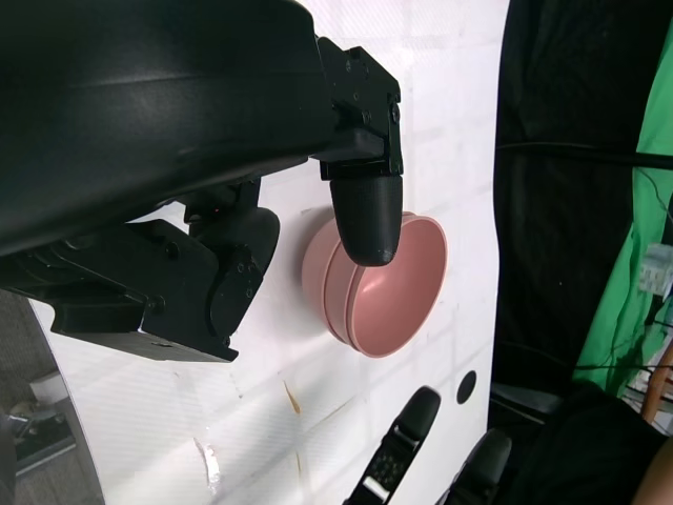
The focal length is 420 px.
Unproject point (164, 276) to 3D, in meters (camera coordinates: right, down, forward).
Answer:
(-0.038, 0.005, 0.089)

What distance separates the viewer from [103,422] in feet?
0.893

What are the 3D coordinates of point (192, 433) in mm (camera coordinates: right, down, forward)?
(-117, 143, 326)

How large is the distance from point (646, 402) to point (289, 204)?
3.778 feet

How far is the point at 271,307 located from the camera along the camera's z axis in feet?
1.159

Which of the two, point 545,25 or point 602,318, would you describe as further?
point 602,318

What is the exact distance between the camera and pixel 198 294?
0.097 metres

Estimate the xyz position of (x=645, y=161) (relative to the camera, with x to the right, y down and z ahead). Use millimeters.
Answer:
(528, -159, 720)

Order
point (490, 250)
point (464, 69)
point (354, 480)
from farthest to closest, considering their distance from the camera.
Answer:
point (490, 250) > point (354, 480) > point (464, 69)

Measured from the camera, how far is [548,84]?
2.584 feet

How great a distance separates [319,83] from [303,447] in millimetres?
415

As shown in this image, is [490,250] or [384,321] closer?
[384,321]

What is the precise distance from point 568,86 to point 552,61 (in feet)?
0.182

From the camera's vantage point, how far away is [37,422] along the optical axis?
0.713 m

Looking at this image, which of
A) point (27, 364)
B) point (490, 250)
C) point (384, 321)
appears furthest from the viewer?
point (27, 364)

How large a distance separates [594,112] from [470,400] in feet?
1.850

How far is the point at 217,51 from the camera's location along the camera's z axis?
0.225 feet

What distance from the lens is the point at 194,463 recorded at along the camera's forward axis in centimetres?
33.3

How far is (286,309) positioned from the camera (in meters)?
0.365

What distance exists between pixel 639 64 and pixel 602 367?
654mm

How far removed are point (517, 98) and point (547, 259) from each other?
1.164ft

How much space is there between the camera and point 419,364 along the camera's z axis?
55.7 cm

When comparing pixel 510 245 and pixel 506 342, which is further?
pixel 506 342
